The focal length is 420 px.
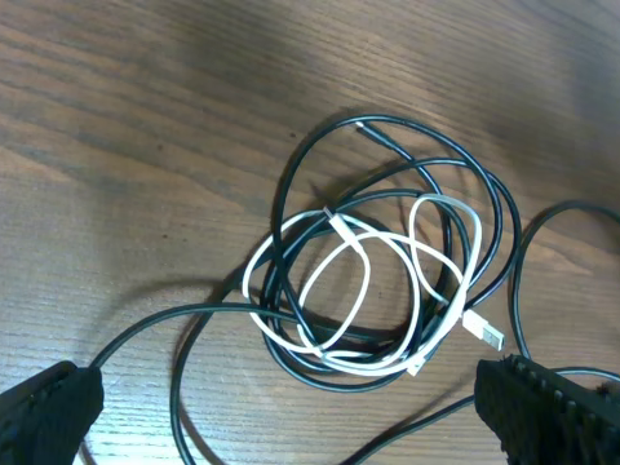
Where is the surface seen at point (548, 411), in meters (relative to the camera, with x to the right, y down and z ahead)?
(0.042, 0.032, 0.076)

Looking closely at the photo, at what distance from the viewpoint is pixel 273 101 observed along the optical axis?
0.247m

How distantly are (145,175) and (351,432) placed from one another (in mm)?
192

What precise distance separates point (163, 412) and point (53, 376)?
0.152 m

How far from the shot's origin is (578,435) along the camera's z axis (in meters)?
0.069

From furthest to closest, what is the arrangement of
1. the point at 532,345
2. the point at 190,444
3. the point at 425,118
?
the point at 532,345, the point at 425,118, the point at 190,444

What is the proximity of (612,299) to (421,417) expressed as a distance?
0.668ft

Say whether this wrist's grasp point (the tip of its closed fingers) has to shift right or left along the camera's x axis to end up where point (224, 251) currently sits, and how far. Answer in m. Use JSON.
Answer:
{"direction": "left", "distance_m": 0.042}

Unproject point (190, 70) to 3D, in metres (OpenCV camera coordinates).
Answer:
(-0.066, -0.090, 0.229)

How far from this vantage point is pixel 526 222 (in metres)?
0.322

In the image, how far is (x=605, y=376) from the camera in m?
0.341

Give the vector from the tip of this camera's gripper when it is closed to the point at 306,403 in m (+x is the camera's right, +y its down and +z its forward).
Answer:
(0.004, 0.066, 0.150)

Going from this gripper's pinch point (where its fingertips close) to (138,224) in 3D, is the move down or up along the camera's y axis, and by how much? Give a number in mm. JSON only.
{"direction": "up", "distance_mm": 38}

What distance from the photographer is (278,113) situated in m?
0.248

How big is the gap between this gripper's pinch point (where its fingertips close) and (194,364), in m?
0.143

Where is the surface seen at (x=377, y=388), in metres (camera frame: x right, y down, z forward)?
(0.041, 0.096, 0.260)

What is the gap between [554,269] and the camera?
330mm

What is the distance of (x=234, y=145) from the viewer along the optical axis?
0.776 ft

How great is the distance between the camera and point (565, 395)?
76mm

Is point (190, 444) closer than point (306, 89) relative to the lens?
Yes

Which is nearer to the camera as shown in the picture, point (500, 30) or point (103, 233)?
point (103, 233)

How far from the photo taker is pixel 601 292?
0.349 meters

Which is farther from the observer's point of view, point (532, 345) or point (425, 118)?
point (532, 345)

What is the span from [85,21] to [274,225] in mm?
145

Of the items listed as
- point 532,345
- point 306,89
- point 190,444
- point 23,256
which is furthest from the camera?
point 532,345

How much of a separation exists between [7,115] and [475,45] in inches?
11.99

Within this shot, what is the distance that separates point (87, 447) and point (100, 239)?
0.102 metres
